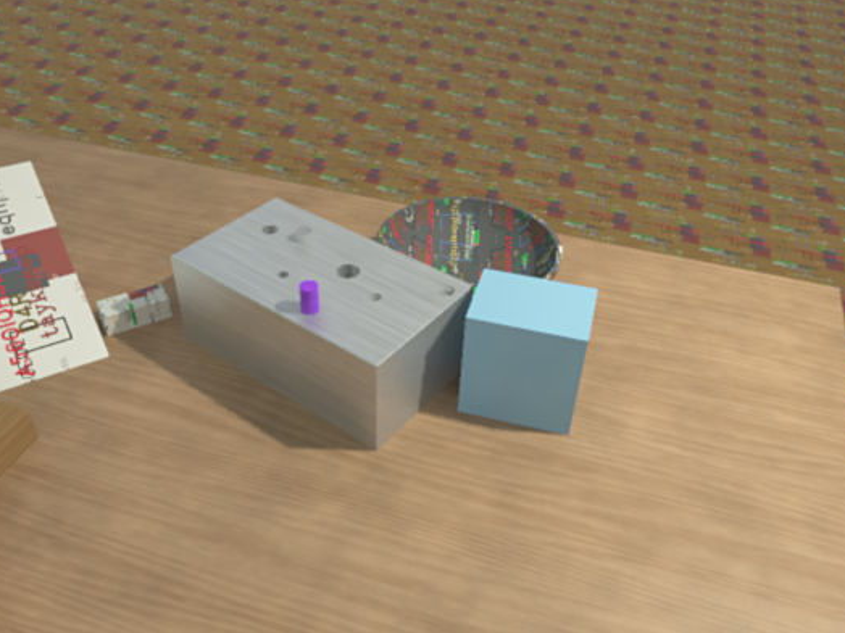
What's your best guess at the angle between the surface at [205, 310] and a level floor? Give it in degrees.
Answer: 90°
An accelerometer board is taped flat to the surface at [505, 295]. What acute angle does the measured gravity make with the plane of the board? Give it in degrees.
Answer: 90°
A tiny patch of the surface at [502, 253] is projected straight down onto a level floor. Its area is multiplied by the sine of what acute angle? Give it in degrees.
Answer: 54°
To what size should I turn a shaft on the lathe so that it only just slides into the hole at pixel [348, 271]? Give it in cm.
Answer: 2 centimeters
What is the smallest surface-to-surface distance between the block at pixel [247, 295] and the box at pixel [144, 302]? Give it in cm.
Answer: 3 centimeters
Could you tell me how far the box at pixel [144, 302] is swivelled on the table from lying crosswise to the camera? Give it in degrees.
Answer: 31°
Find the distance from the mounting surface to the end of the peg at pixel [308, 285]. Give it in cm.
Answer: 2 centimeters
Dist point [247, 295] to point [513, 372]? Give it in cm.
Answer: 19 centimeters
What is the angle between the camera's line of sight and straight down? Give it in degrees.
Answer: 52°
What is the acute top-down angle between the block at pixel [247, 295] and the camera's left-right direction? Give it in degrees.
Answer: 36°
